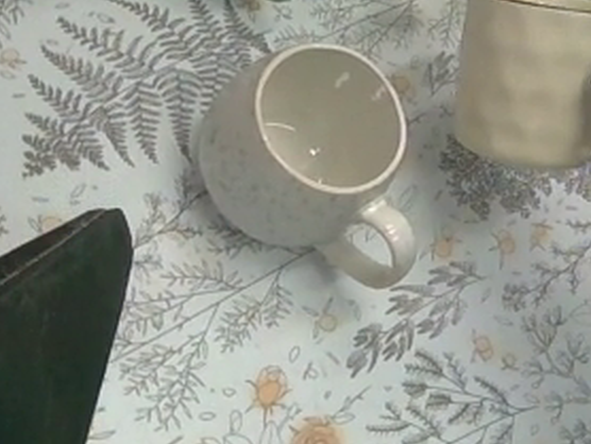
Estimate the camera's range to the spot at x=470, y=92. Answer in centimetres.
Close to 42.6 cm.
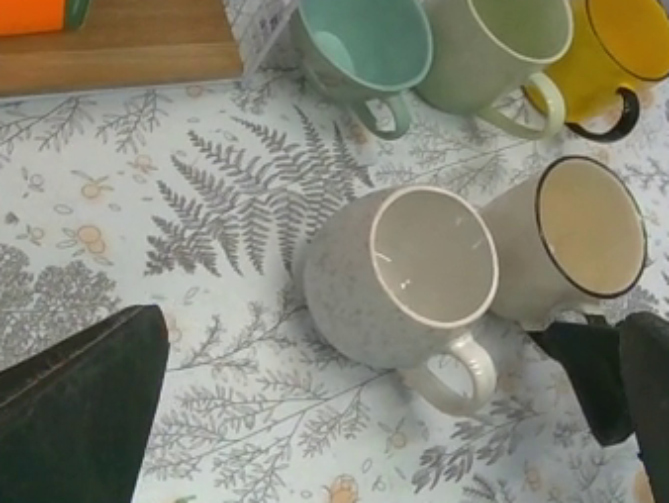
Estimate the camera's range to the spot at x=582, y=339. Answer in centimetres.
Close to 42.2 cm.
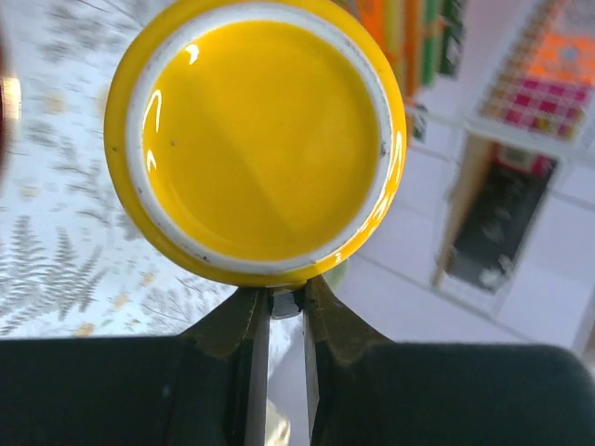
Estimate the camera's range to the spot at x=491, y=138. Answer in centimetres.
Close to 20.1 cm.
